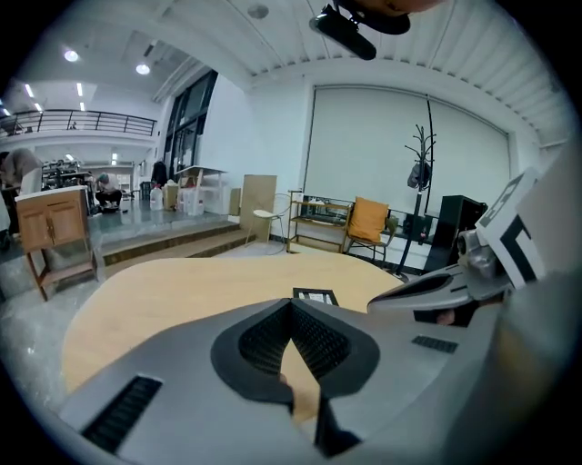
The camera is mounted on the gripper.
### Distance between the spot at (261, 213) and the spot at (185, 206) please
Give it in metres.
1.61

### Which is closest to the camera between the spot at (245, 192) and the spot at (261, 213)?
spot at (261, 213)

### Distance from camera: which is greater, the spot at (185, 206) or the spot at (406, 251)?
spot at (185, 206)

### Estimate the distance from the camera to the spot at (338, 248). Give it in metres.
1.78

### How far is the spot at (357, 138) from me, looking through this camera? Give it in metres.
1.63

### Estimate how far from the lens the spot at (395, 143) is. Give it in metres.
1.43

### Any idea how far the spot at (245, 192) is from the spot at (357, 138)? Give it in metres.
1.95

